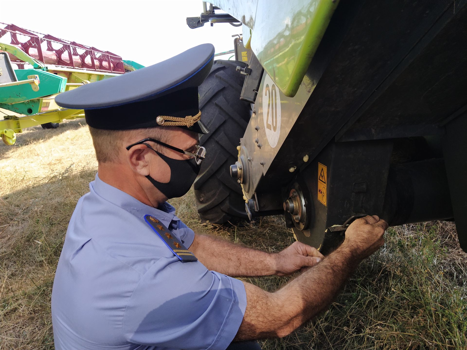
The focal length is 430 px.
In camera coordinates, the eyeglasses has a depth of 82.1 cm.
The z-distance from the camera to the point at column 403, row 110 is 70.0 cm.
The point at column 407, row 16 is at a depth of 55.6 cm.
Taking depth into account, the eyeglasses at column 195, row 155 and the point at column 403, row 110 are 37.8 cm apart.
From where the picture was taken, the blue shoulder strap is about 74.8 cm away.
The gold cord on cap sits 77.5 cm from the camera.
The camera is separated from the black face mask by 80.4 cm.
